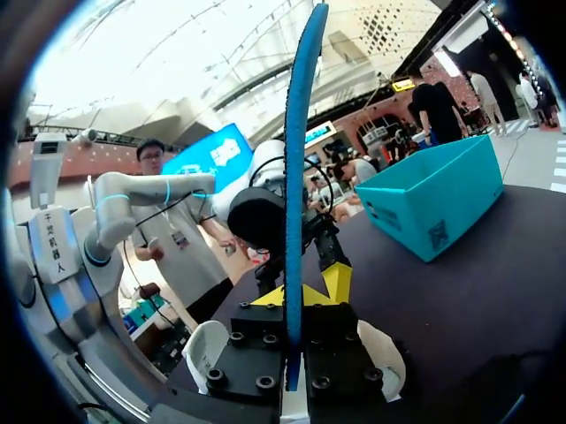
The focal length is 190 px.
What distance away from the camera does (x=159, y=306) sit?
1425 mm

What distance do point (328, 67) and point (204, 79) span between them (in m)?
4.044

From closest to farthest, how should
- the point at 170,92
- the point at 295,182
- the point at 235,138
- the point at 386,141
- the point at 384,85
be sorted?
the point at 295,182 → the point at 235,138 → the point at 170,92 → the point at 386,141 → the point at 384,85

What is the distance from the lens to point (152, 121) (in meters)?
3.387

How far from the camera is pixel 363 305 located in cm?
28.1

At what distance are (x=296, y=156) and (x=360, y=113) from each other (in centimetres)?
752.2

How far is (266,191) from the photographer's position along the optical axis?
0.218 metres

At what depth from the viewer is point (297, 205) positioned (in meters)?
0.069

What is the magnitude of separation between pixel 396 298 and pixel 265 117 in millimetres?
6954

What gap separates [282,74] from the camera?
191.05 inches

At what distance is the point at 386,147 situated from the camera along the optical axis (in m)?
4.390

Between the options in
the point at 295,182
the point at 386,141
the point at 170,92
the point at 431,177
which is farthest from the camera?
the point at 386,141

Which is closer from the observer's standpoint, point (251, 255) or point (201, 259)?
point (201, 259)

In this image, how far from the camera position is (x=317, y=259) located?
608mm

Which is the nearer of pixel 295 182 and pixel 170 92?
pixel 295 182

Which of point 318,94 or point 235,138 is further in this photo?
point 318,94

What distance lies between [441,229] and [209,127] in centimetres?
625.4

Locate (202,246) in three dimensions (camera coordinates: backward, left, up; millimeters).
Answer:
(-978, 534, -166)

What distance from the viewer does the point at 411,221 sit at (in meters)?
0.271

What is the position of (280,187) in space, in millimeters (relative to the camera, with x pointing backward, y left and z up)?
(-280, 22, 45)

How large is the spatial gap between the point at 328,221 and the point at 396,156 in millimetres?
4880

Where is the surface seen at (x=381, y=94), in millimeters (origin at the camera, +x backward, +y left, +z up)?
(-5327, -3231, 4595)

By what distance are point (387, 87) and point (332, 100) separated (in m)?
2.264
